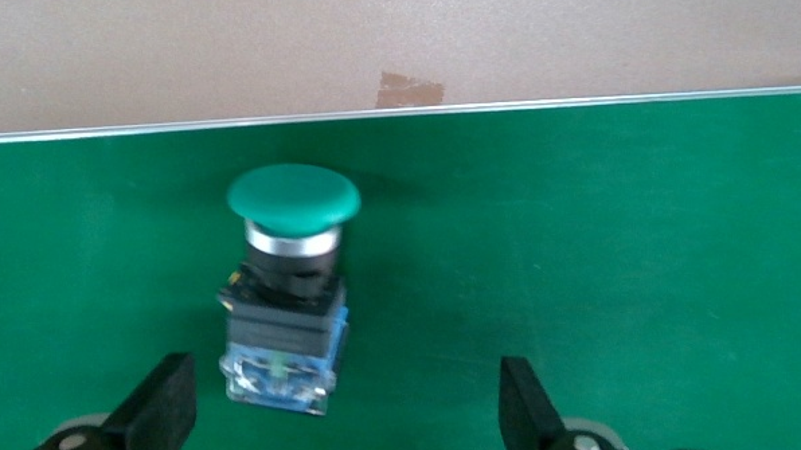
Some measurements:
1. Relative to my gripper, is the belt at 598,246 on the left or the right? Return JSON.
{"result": "right"}
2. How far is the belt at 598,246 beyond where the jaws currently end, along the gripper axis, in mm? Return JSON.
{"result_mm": 15}
